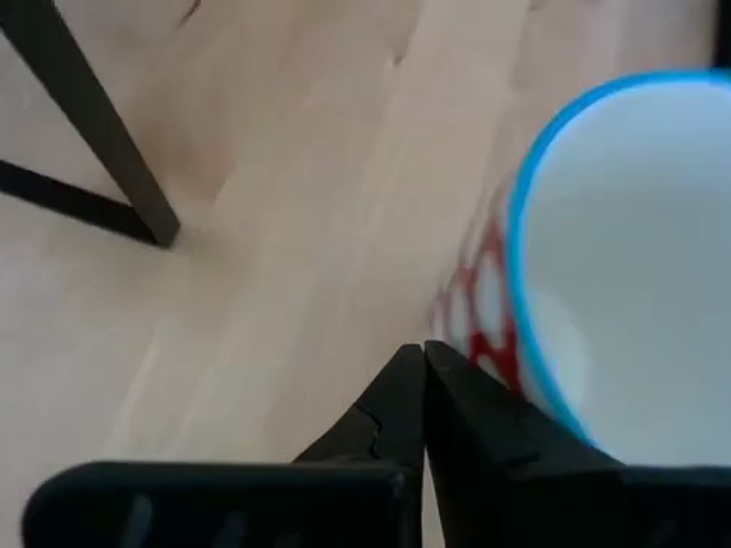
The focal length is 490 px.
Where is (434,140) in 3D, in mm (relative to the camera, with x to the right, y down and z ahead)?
(29, -56, 207)

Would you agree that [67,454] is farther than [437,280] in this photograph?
No

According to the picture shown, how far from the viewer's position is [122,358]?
0.162 metres

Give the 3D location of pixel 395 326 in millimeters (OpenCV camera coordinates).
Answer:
(11, 19, 181)

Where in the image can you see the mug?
(459,328)

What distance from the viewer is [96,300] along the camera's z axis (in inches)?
6.54

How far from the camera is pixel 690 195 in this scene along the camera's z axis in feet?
0.385

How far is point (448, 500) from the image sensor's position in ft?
0.263

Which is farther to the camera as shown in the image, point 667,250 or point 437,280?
point 437,280

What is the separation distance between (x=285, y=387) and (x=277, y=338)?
0.056 feet

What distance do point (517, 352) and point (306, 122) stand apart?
0.487 feet

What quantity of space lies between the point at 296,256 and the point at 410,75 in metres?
0.097

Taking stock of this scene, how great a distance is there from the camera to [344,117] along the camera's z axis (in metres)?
0.203

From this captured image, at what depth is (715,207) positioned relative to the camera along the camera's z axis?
11.6 cm

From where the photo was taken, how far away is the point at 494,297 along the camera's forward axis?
0.089 meters

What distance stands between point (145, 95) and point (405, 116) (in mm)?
104

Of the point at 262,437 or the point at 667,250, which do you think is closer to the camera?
the point at 667,250

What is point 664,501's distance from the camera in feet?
0.115
